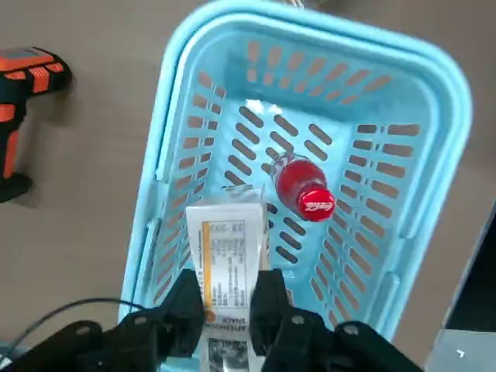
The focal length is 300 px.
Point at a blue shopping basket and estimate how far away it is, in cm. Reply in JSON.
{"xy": [264, 80], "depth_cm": 33.7}
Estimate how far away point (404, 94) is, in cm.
25.4
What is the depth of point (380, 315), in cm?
26.1
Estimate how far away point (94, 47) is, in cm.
38.0
